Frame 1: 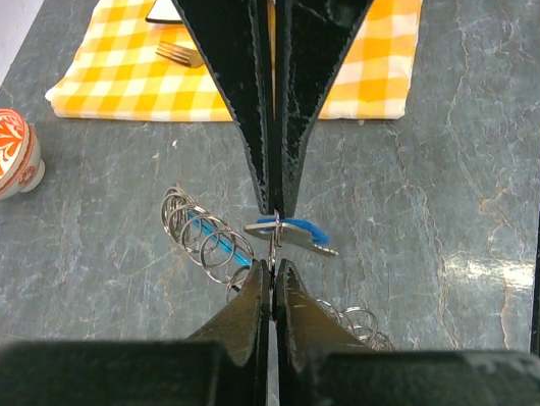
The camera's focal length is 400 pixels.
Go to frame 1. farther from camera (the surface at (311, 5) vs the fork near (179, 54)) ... The fork near (179, 54)
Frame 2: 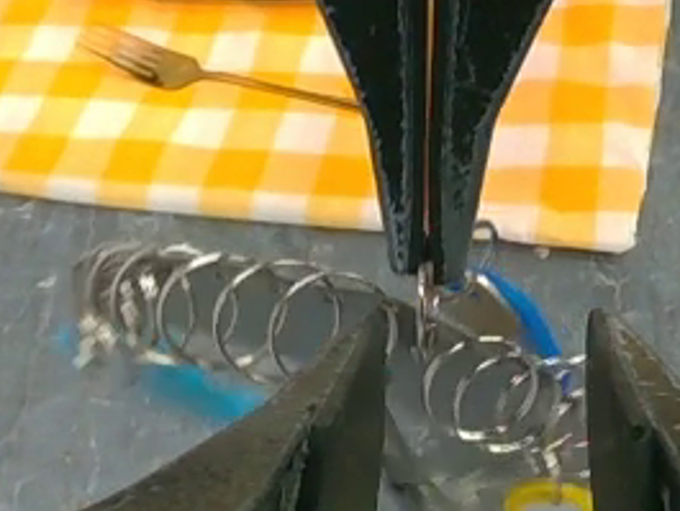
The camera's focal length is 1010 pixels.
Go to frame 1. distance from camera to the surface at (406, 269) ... 31.1 cm
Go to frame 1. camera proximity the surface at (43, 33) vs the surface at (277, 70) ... The surface at (277, 70)
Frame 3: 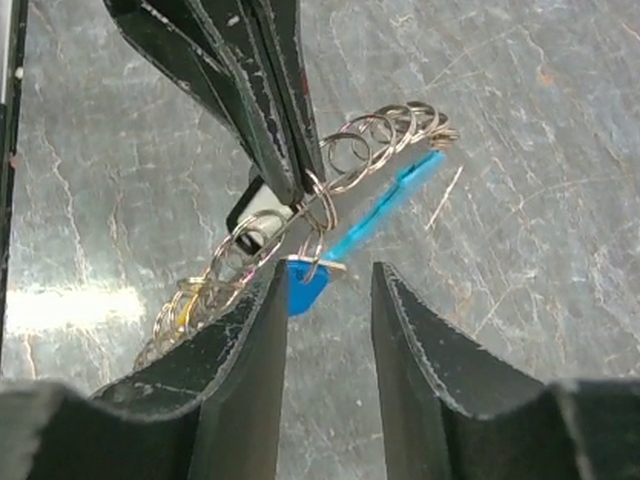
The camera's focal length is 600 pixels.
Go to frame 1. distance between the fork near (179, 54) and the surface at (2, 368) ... 49.6 cm
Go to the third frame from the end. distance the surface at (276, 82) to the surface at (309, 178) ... 27.6 cm
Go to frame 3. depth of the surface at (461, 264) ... 45.1 cm
